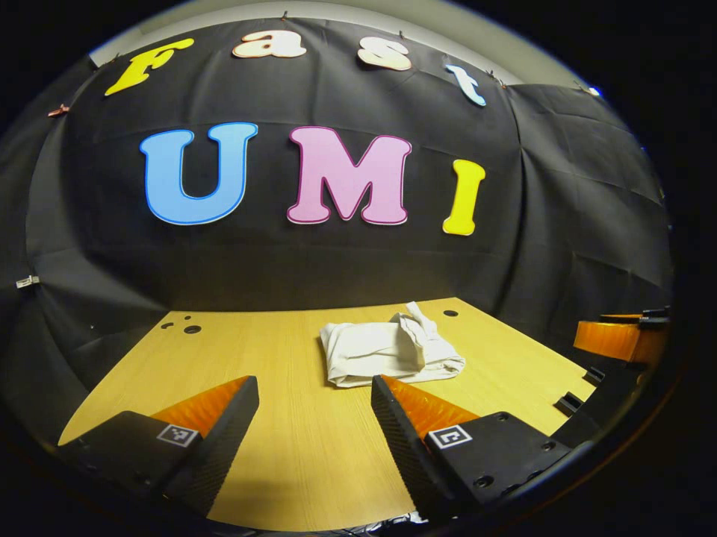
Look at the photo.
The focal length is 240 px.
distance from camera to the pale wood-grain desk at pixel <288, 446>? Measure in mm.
Around 255 millimetres.

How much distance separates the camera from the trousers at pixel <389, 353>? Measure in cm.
Maybe 47.3 centimetres.

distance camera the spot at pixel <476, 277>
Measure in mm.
894 millimetres.

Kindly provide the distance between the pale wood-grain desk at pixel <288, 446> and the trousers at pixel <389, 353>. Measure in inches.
Best guess: 11.5 inches.

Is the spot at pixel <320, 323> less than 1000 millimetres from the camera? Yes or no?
Yes

